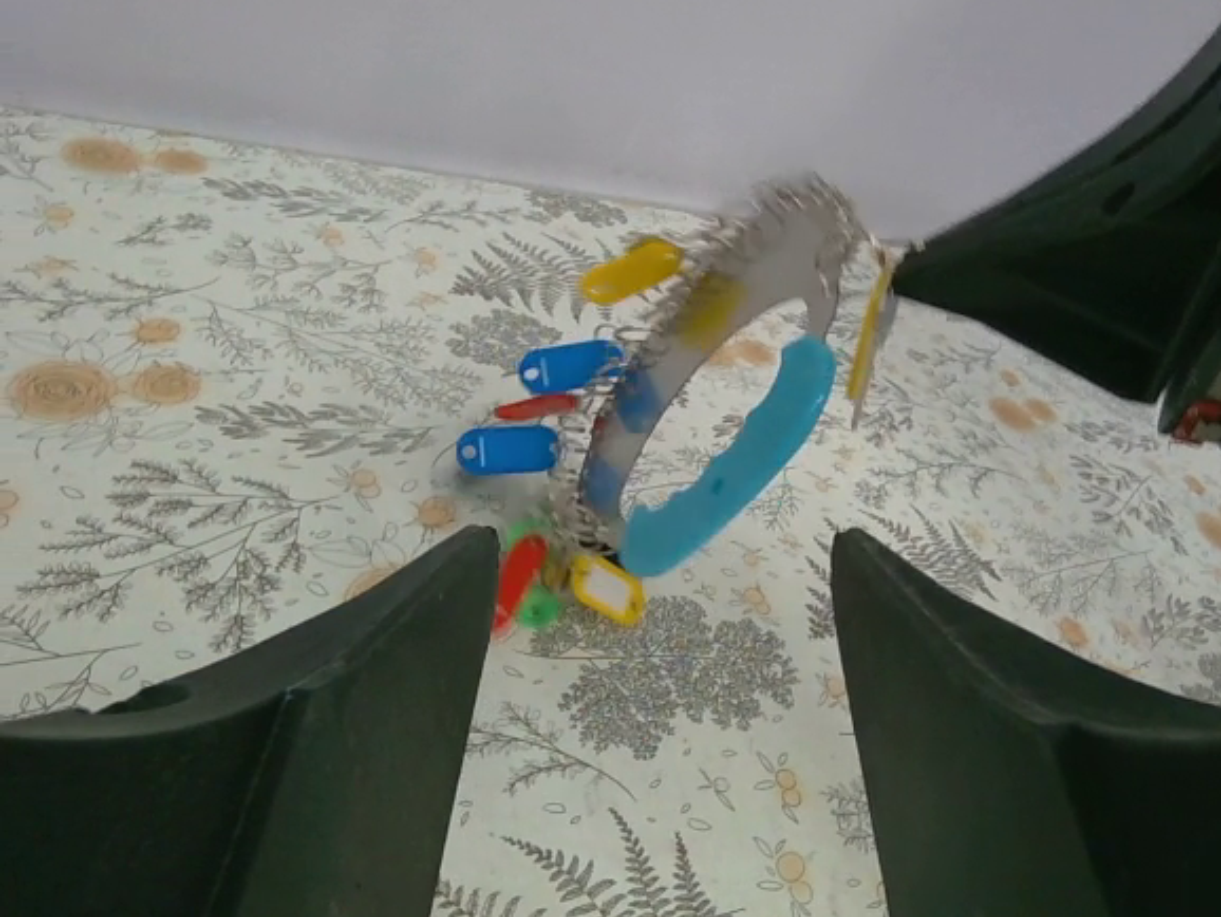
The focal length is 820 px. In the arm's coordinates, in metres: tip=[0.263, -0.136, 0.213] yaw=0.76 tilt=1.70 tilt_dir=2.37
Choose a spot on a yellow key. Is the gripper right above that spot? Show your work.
Yellow key: at (607, 590)
Spot straight below the gripper: (465, 913)
Gap right in the image ≈ 0.035 m
Gap up in the image ≈ 0.128 m
Image right, in the arm's axes = (cos(yaw), sin(yaw)) = (cos(0.76), sin(0.76)) = (0.725, 0.689)
Image up, in the arm's axes = (-sin(yaw), cos(yaw)) = (-0.689, 0.725)
Move = gap right · image right + gap up · image up = 0.035 · (0.725, 0.689) + 0.128 · (-0.689, 0.725) = (-0.063, 0.117) m
Target = tip + move = (0.263, -0.136) + (-0.063, 0.117) = (0.200, -0.019) m
Length of the move = √((-0.063)² + 0.117²) = 0.133 m
Lined up (within 0.02 m)? 0.133 ≥ 0.02, so no
